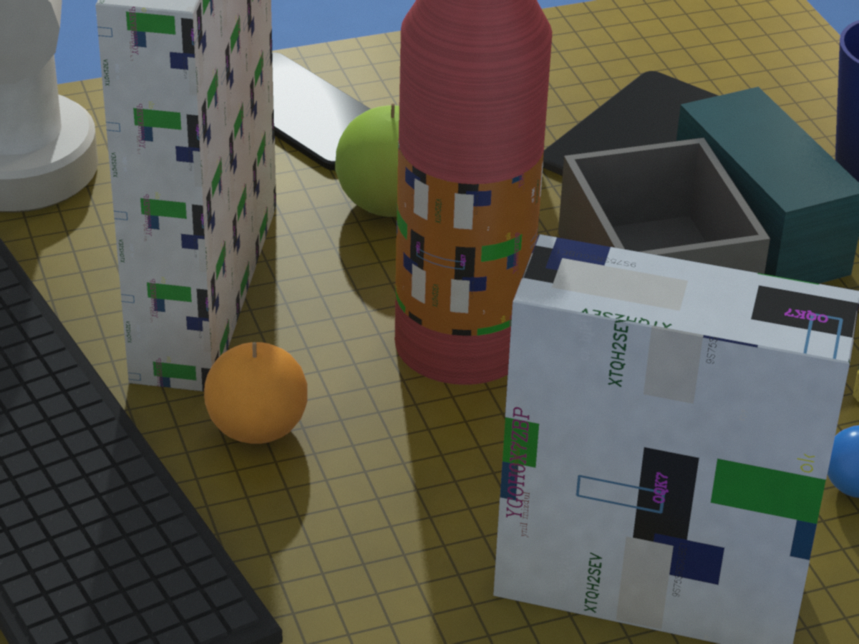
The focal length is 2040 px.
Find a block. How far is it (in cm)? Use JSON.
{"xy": [782, 182], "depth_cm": 135.3}
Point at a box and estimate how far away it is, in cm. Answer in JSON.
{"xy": [187, 173], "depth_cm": 117.5}
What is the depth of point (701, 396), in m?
1.021
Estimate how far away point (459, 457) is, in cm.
123.8
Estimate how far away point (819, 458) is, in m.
1.026
